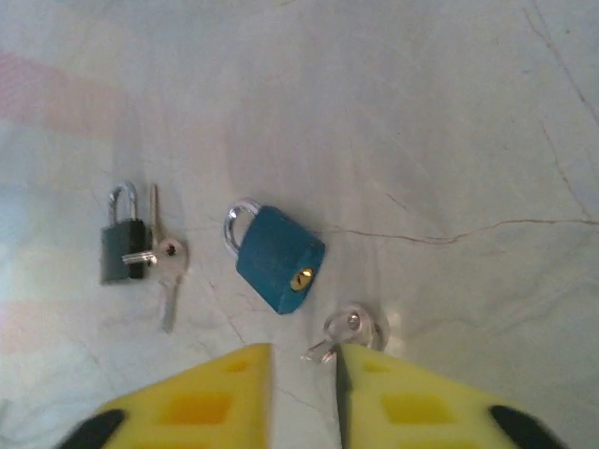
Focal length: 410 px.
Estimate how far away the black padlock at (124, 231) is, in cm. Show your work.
Actual size ≈ 4.9 cm
Endpoints: (123, 280), (126, 181)
Apparent size = √((126 - 123)² + (280 - 181)²) = 99 px
Depth = focal length · actual size / apparent size = 410 · 4.9 / 99 = 20.3 cm
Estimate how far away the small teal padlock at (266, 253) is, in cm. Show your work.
Actual size ≈ 2.4 cm
Endpoints: (246, 281), (291, 221)
Apparent size = √((291 - 246)² + (281 - 221)²) = 75 px
Depth = focal length · actual size / apparent size = 410 · 2.4 / 75 = 13.1 cm
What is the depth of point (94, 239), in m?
0.237
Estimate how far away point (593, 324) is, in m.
0.077
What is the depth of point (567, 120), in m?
0.084
